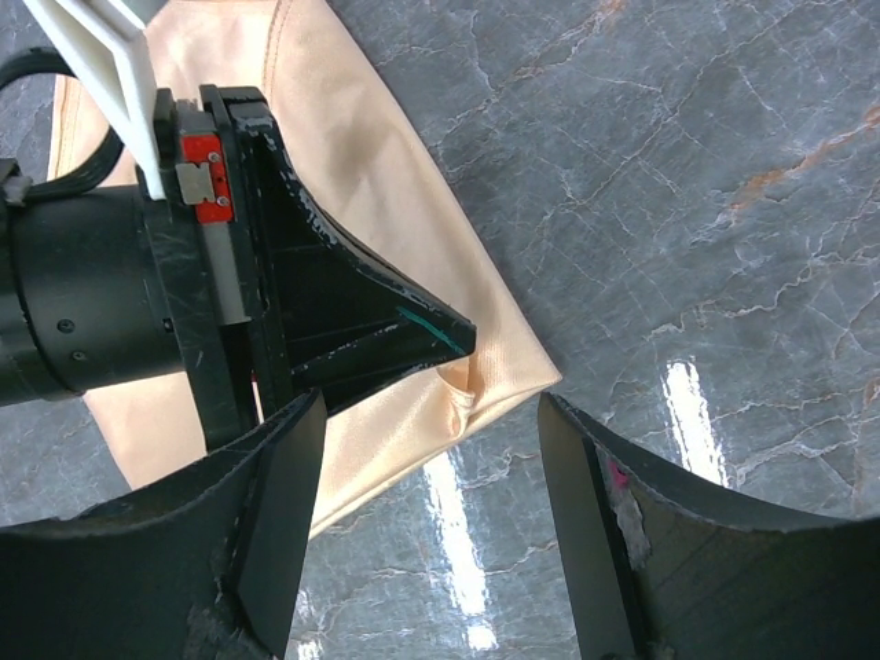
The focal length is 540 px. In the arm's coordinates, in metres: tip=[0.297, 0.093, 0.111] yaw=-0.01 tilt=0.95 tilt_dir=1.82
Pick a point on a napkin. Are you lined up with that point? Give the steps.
Napkin: pixel (391, 165)
Spot straight below the gripper: (502, 385)
Offset right in the picture ≈ -0.053 m
Offset up in the picture ≈ 0.104 m
Picture right, in the arm's axes = (cos(yaw), sin(yaw)) = (cos(-0.01), sin(-0.01)) = (1.000, -0.010)
Picture up, in the arm's axes = (-sin(yaw), cos(yaw)) = (0.010, 1.000)
Move = offset right × picture right + offset up × picture up = -0.053 × (1.000, -0.010) + 0.104 × (0.010, 1.000) = (-0.052, 0.105) m
Target = tip + move = (0.297, 0.093) + (-0.052, 0.105) = (0.245, 0.198) m
Distance to move = √((-0.052)² + 0.105²) = 0.117 m
Lined up (within 0.02 m)? 0.117 ≥ 0.02, so no
